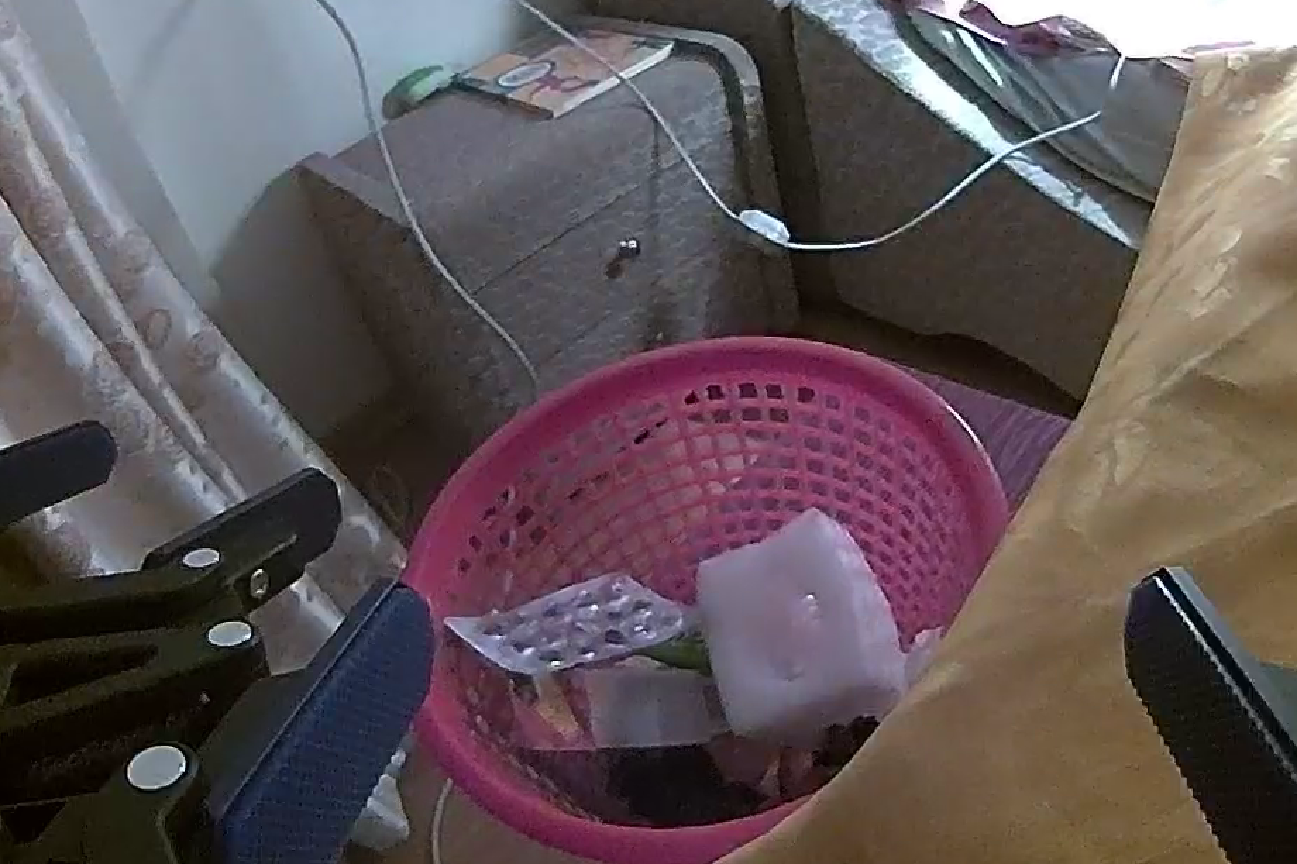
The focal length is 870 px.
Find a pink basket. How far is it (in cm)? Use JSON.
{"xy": [688, 454], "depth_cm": 36.0}
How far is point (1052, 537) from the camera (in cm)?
19.0
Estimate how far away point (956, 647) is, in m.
0.17
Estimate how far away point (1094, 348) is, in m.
0.91
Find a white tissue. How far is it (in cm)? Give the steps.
Location: (798, 626)
Opposite edges: (712, 669), (884, 597)
Apparent span = sqrt((884 - 712)^2 + (669 - 597)^2) = 186 px
Physical span ≈ 7.1 cm
Distance from the camera = focal length * physical span / apparent span = 870 * 7.1 / 186 = 33.2 cm
